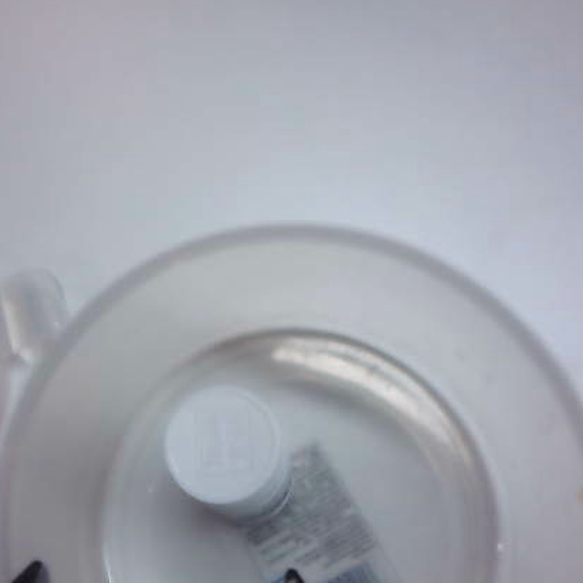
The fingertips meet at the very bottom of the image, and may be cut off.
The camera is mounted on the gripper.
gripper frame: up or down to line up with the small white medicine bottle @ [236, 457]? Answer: It's down.
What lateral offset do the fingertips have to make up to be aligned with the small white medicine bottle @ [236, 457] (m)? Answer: Estimate: 0.011 m to the right.
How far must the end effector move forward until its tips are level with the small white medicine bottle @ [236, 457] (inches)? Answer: Looks like 2.5 in.
